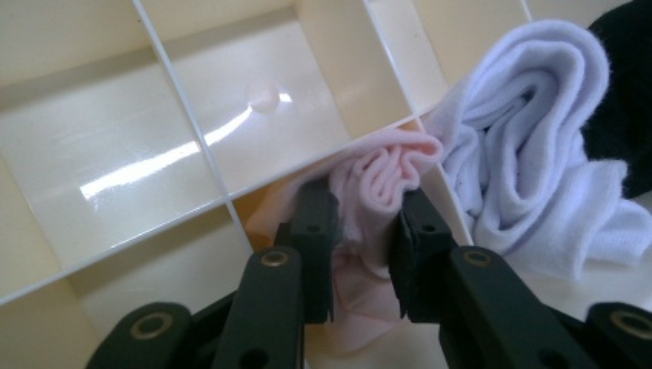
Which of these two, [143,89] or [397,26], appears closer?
[143,89]

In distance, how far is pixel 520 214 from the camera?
8.9cm

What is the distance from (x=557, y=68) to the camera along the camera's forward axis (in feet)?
0.281

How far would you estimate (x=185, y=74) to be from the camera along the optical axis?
0.122m

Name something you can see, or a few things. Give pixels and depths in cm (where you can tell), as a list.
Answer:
- black sock (623, 77): 11.0 cm
- white sock (531, 154): 8.9 cm
- cream divided box (154, 154): 11.7 cm
- pale pink sock (385, 172)

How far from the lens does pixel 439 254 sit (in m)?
0.073

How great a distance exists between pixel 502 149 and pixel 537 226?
2.3 centimetres

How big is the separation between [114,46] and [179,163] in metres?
0.043

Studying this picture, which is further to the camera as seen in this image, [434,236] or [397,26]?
[397,26]

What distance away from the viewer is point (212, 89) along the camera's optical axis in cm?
12.5

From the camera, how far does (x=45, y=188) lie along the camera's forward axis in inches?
4.23

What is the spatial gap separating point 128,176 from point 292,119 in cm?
6.3

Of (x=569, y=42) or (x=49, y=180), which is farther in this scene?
(x=49, y=180)

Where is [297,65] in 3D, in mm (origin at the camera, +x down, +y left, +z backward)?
(-48, 11, -134)

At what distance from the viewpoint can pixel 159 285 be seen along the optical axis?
0.115m

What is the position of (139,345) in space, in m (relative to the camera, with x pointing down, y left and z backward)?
(0.026, 0.030, -0.053)

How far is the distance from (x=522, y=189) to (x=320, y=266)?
58 mm

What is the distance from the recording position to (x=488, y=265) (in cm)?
6.7
